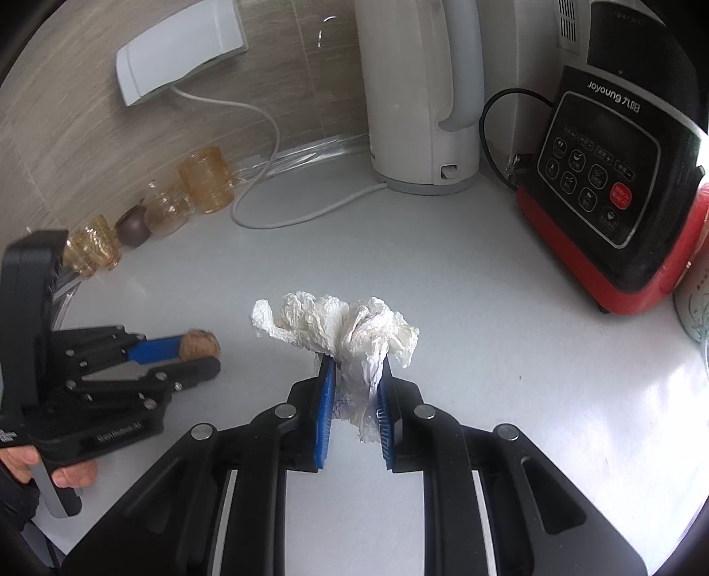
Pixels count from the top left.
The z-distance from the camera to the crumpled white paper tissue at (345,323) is 4.5 inches.
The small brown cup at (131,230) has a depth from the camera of 13.3 inches.
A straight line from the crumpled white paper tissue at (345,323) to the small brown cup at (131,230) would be 17.5 inches long.
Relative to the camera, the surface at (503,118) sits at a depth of 9.8 inches.
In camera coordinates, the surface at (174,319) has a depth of 9.7 inches.
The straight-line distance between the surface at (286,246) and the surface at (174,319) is 5.8 inches.
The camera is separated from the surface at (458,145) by 9.9 inches.
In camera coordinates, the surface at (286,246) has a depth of 11.2 inches.
